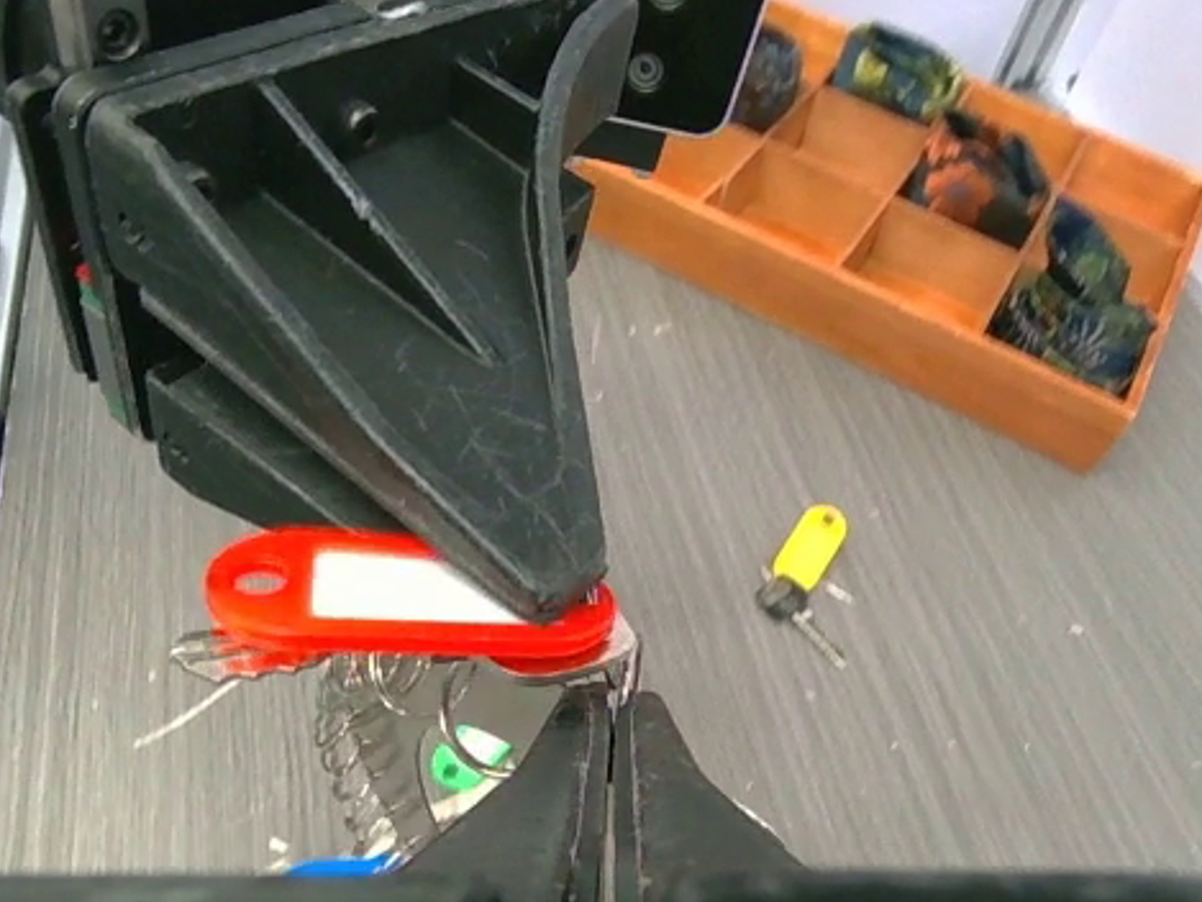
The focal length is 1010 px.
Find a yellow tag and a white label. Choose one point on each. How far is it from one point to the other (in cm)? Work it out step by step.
Yellow tag: pixel (813, 541), depth ≈ 48.5 cm
White label: pixel (352, 585), depth ≈ 11.9 cm
Gap across the image ≈ 12.4 cm
Depth gap = 48.5 − 11.9 = 36.6 cm
Straight-line distance = √(gap across the image² + depth gap²) = √(12.4² + 36.6²) = 38.6 cm
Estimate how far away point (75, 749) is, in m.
0.390
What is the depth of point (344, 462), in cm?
12.7
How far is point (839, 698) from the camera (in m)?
0.452
